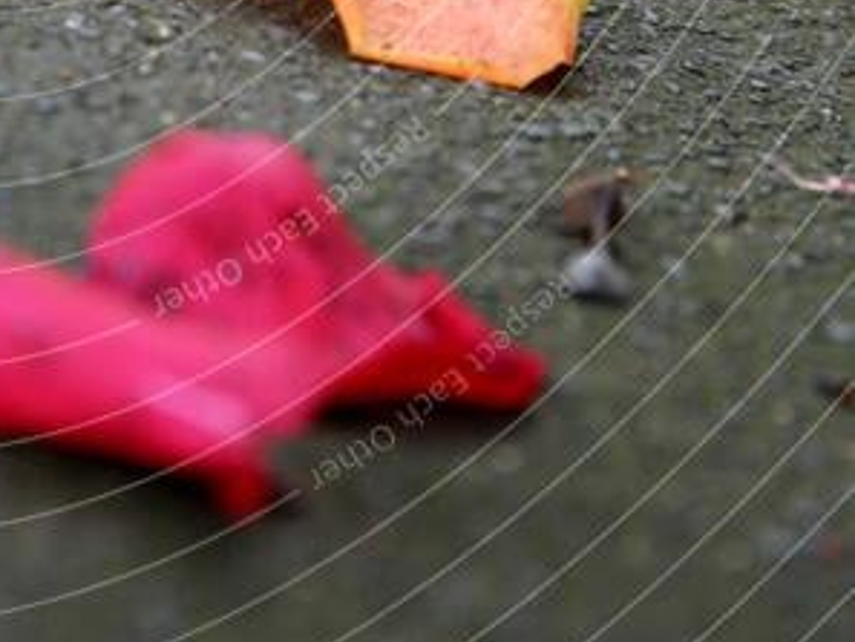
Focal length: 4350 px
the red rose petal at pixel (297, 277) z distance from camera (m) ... 0.35
